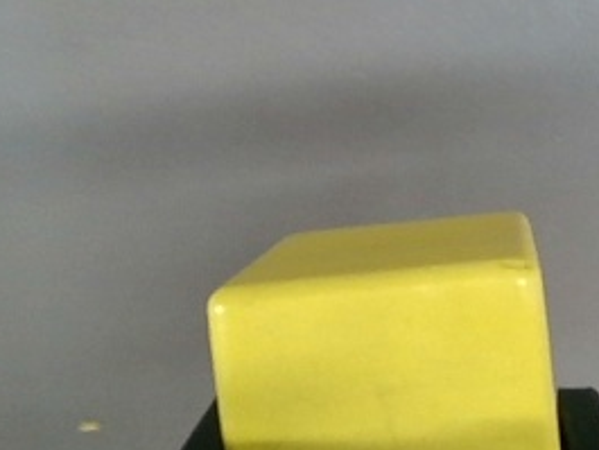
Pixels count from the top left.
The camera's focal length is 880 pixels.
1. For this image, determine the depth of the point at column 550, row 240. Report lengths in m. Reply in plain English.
0.356 m.
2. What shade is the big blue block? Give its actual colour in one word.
Yellow
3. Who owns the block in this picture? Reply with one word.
Unknown
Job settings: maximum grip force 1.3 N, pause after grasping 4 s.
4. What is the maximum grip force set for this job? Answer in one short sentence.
The maximum grip force is 1.3 N.
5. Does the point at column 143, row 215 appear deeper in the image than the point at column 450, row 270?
yes
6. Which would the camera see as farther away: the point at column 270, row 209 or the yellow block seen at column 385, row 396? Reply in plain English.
I'd go with the point at column 270, row 209.
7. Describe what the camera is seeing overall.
A large yellow block with rounded edges fills the lower part of the view, with dark gripper parts just visible on either side of it. Behind it is a plain grey surface with soft shadows and a small yellowish speck at the lower left.
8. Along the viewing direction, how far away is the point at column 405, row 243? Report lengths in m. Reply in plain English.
0.162 m or so.
